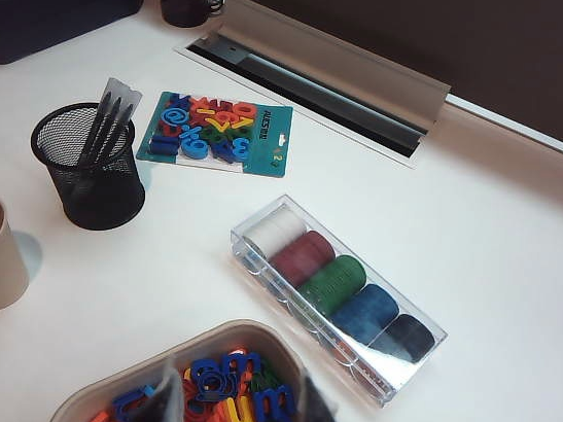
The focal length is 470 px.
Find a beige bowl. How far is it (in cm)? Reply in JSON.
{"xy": [71, 415], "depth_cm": 33.7}
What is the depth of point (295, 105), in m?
0.647
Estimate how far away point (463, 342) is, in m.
0.446
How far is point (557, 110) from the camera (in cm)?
58.8
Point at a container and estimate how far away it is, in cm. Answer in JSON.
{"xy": [92, 170], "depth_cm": 42.0}
